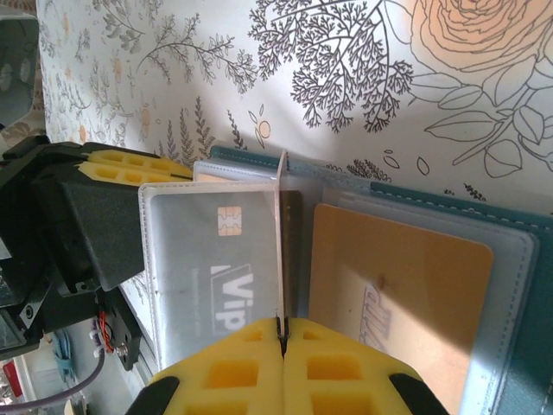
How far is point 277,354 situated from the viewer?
7.0 cm

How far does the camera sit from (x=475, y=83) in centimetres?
8.7

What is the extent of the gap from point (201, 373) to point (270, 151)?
0.101 metres

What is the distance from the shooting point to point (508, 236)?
0.271 feet

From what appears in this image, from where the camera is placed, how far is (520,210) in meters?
0.085

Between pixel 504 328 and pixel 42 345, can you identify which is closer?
pixel 504 328

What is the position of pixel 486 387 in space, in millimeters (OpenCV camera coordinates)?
(56, 49, 90)

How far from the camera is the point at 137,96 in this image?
23.9 centimetres

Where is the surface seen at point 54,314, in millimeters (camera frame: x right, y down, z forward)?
(-229, 109, 341)

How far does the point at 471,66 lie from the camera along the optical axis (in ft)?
0.286

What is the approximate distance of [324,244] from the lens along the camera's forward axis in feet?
0.407

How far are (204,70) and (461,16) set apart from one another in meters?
0.125

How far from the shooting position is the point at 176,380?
0.061m

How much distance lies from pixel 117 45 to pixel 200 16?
117 mm

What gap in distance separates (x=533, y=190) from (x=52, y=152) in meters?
0.189

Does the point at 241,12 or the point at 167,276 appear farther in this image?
the point at 241,12

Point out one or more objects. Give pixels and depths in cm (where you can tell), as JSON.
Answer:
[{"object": "grey chip card", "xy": [208, 260]}, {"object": "tan card", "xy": [397, 286], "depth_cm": 10.2}]

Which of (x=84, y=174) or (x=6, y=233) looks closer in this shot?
(x=6, y=233)
